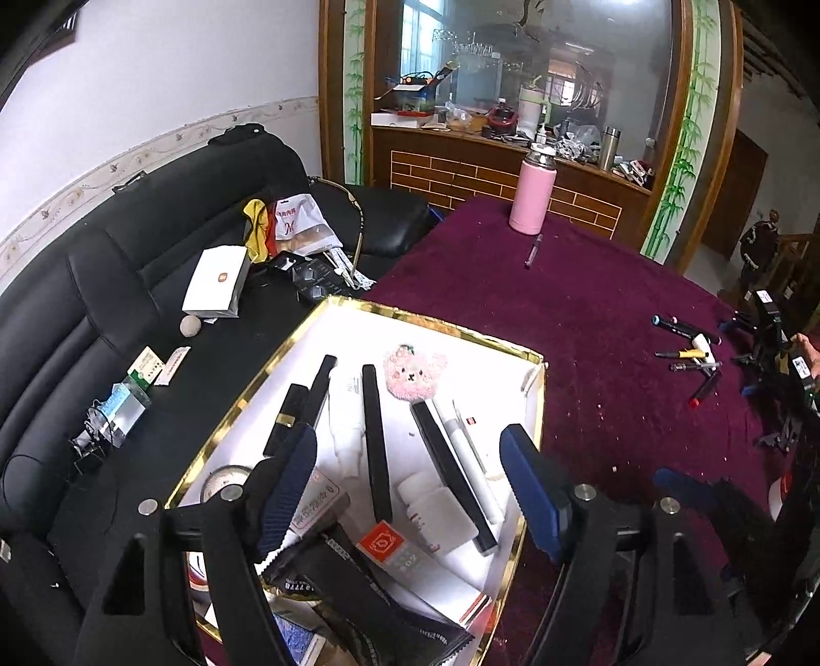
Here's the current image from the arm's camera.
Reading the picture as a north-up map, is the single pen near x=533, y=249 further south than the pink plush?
no
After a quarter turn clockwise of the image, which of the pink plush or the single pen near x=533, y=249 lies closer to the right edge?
the single pen
